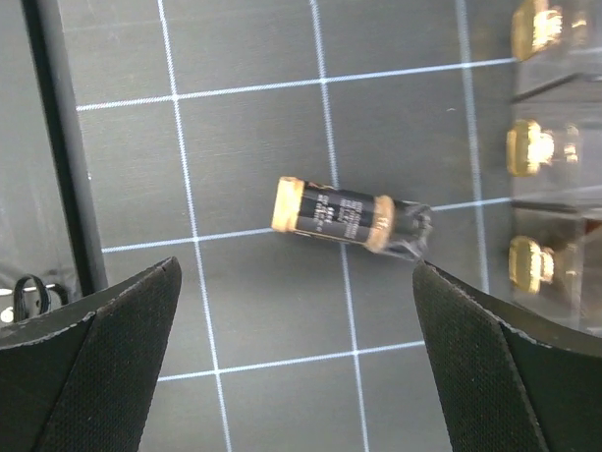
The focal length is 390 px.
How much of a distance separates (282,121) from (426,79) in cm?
11.2

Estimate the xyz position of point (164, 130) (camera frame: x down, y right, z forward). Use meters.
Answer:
(-0.069, -0.099, 0.277)

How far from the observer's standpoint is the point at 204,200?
0.28m

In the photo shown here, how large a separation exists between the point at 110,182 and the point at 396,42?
23.3 centimetres

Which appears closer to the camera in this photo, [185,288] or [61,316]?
[61,316]

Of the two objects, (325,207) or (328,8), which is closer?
(325,207)

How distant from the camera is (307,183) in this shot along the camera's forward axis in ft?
0.86

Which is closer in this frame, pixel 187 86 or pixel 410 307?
pixel 187 86

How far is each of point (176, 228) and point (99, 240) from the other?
0.187ft

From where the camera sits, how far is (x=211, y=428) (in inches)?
11.76

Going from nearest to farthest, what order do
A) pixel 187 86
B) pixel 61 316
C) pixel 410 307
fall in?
pixel 61 316
pixel 187 86
pixel 410 307

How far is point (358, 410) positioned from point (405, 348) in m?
0.06

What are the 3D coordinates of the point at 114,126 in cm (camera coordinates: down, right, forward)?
(-7.2, -13.4, 27.5)

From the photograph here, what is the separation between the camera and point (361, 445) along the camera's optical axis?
1.010 feet

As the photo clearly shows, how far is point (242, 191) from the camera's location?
0.28 m

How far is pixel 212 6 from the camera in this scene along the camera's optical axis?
0.890ft

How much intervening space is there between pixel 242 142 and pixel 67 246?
5.81 inches

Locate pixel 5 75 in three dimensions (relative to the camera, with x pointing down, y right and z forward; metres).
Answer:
(-0.105, -0.206, 0.265)

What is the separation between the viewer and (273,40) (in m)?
0.28

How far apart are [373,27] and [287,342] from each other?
0.24 meters

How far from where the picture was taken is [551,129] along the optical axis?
0.25 m

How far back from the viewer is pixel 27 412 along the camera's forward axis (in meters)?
0.07

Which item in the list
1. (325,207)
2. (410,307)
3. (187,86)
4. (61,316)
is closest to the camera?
(61,316)
